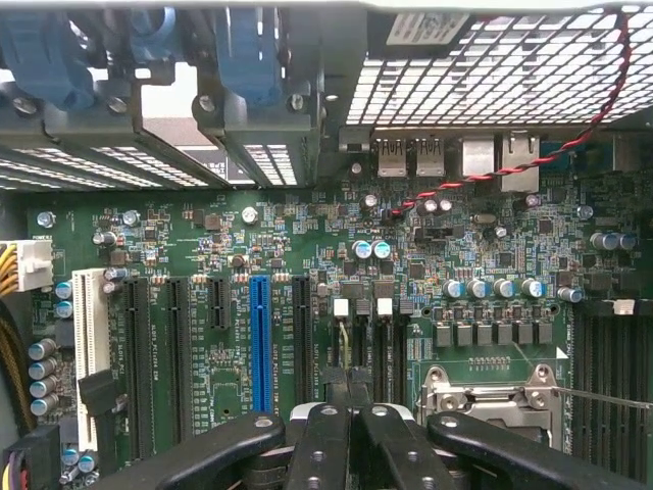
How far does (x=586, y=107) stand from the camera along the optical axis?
14.8 cm

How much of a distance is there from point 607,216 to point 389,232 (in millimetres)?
115

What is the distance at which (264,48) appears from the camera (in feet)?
0.259

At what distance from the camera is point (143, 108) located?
9.4cm

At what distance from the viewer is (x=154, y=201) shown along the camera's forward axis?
20.0cm

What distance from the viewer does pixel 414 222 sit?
20.4cm

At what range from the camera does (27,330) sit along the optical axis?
0.195 m

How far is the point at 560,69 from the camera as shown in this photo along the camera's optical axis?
4.41 inches

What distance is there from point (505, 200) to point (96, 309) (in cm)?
20.9

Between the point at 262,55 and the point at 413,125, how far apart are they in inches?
4.05

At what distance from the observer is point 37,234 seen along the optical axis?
19.9 centimetres

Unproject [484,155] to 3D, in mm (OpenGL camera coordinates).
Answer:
(70, 41, -176)

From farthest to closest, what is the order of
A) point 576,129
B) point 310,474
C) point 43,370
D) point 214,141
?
point 43,370, point 576,129, point 214,141, point 310,474

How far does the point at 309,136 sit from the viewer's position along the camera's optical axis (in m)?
0.100

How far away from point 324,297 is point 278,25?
0.466ft

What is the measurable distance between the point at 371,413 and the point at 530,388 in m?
0.136

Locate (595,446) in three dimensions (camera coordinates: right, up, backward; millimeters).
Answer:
(142, -103, -209)

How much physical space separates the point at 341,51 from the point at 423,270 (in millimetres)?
130

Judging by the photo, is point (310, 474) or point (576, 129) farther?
point (576, 129)

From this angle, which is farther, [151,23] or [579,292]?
[579,292]

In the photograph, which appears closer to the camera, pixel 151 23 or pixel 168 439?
pixel 151 23

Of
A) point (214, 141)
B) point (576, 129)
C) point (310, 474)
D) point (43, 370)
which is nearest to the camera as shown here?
point (310, 474)

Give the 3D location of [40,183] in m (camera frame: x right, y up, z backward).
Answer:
(-0.120, 0.028, -0.168)
